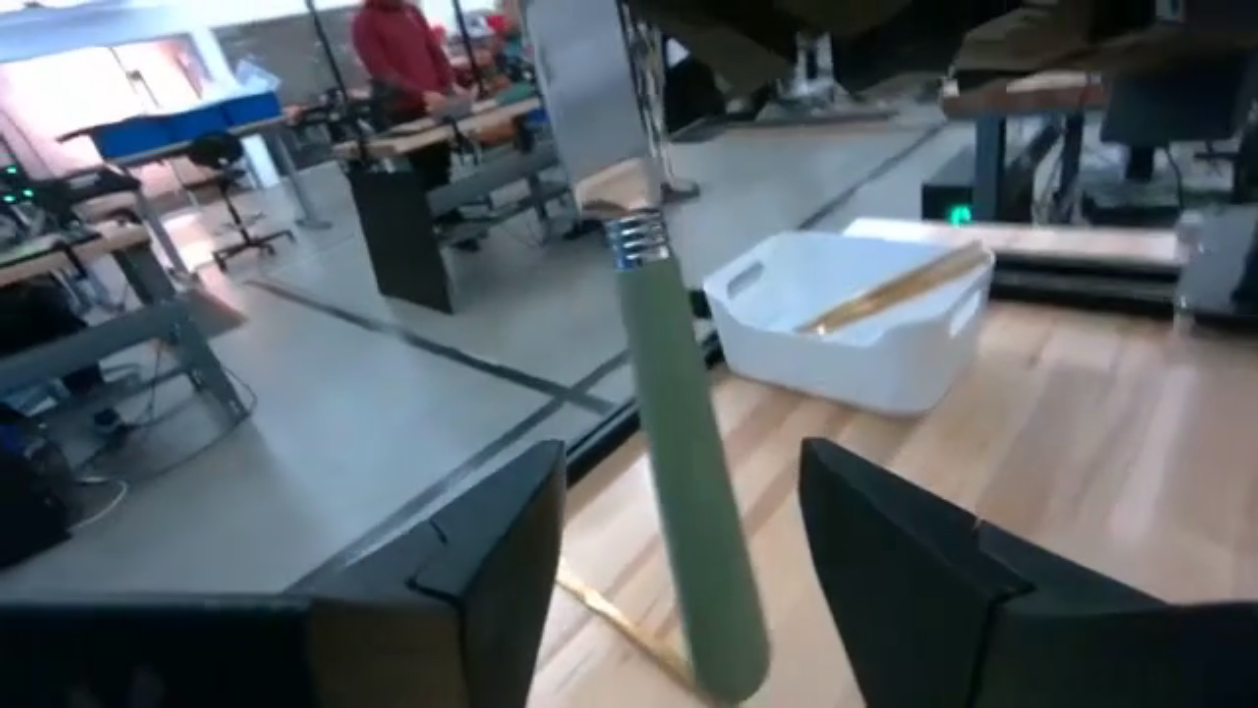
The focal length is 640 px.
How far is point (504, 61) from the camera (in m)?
4.218
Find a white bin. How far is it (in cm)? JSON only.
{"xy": [885, 364], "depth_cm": 44.2}
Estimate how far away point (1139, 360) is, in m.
0.464
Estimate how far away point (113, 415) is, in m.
2.831
